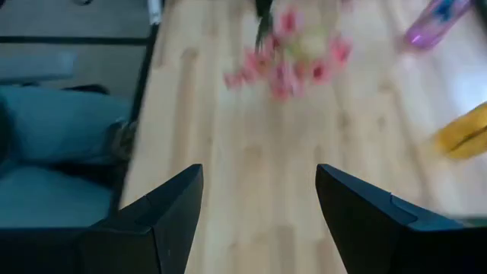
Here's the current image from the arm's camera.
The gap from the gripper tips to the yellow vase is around 17 inches.
